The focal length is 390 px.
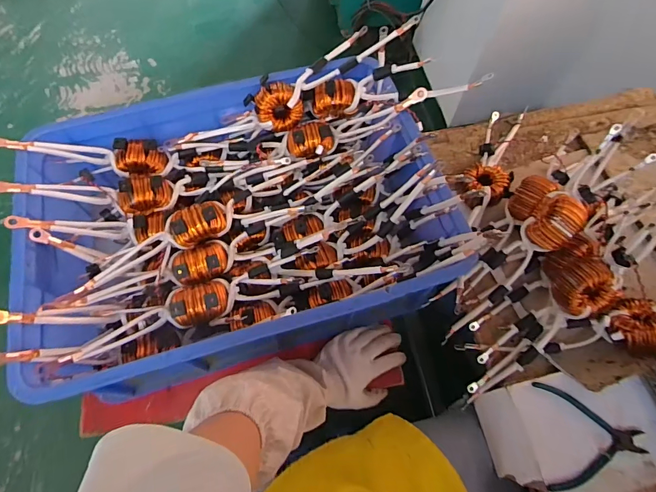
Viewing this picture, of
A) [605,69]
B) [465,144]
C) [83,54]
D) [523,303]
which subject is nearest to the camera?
[523,303]

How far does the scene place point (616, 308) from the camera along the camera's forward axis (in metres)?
0.584

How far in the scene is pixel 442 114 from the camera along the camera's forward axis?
62.49 inches

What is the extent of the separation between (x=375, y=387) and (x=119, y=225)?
0.491m

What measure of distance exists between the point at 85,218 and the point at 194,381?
1.218 feet

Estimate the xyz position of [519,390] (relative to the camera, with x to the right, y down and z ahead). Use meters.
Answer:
(0.264, 0.198, 0.570)

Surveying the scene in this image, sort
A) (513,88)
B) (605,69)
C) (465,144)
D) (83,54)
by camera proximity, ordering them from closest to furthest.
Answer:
1. (465,144)
2. (605,69)
3. (513,88)
4. (83,54)

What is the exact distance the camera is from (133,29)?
6.287ft

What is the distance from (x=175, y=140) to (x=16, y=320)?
35.2 cm

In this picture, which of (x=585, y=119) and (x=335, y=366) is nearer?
(x=335, y=366)

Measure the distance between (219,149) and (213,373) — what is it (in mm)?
384

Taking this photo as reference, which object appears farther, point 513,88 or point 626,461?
point 513,88

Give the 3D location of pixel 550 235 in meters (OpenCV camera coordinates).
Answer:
(0.315, -0.017, 0.571)

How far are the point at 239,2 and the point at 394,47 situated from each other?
90.3 centimetres

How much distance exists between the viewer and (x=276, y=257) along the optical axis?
1.981 feet

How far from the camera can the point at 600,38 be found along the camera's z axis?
1.296m

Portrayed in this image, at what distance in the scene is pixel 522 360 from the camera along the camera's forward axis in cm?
57.9

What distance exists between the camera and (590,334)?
60.0cm

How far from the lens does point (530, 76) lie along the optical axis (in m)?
1.572

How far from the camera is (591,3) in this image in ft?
4.155

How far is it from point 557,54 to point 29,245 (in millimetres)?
1730

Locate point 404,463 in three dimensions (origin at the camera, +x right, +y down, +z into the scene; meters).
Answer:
(0.100, 0.287, 0.547)

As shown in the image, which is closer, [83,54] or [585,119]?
[585,119]
